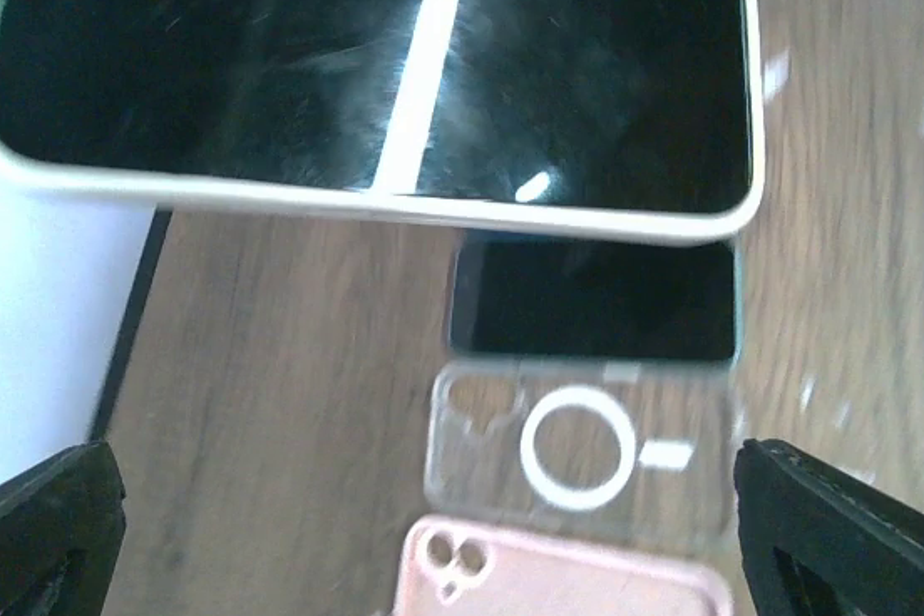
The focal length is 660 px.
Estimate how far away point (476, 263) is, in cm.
37.2
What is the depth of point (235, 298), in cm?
45.4
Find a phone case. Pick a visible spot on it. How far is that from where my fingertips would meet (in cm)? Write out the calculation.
Where the fingertips would meet: pixel (424, 484), depth ~ 9.5 cm
Phone case: pixel (474, 581), depth ~ 32.5 cm
Forward = object depth - fingertip depth = 32.5 - 9.5 = 23.0 cm
Right of the fingertips ~ 2.6 cm
Down from the fingertips ~ 13.3 cm
Total distance = sqrt(forward**2 + right**2 + down**2) = sqrt(23.0**2 + 2.6**2 + 13.3**2) = 26.7 cm
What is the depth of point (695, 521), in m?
0.294
